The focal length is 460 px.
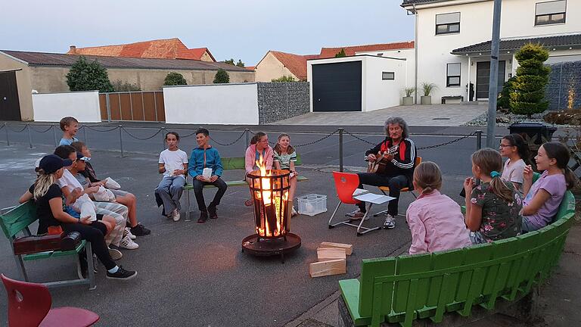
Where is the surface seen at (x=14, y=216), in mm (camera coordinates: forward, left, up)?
(4680, 2805, -542)

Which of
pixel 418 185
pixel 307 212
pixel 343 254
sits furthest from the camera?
pixel 307 212

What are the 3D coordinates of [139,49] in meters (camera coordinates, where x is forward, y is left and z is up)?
(64.69, 21.22, 16.01)

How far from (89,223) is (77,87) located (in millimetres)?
37701

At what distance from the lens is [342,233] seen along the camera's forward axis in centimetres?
634

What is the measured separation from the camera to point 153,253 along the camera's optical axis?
582 cm

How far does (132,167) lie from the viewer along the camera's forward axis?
1279 cm

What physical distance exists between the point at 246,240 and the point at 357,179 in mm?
1679

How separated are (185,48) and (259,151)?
61540mm

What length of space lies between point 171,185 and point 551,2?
3000cm

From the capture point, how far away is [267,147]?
294 inches

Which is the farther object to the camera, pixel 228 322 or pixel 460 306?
pixel 228 322

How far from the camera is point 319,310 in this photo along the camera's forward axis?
4.15 meters

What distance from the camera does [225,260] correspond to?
18.0 feet

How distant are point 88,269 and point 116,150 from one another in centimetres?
1305

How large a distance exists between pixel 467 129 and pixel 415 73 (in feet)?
50.3

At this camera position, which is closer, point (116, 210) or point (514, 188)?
point (514, 188)

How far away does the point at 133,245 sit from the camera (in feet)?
19.5

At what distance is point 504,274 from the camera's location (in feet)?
10.7

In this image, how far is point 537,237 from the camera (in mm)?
3369

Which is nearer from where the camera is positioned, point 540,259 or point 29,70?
point 540,259

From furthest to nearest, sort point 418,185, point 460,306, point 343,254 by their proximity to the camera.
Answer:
1. point 343,254
2. point 418,185
3. point 460,306

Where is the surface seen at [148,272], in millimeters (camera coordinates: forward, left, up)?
(5207, 1605, -1229)
